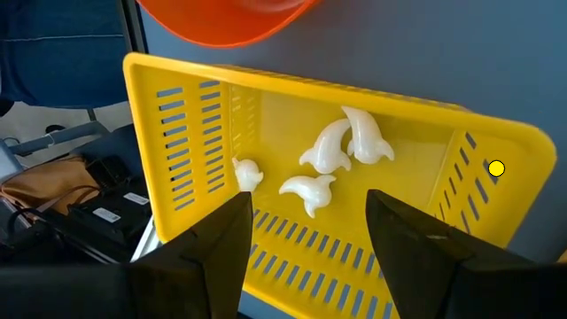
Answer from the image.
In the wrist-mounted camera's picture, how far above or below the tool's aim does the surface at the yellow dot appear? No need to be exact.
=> Up by 23 millimeters.
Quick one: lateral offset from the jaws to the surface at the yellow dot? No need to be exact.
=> Right by 53 millimeters.
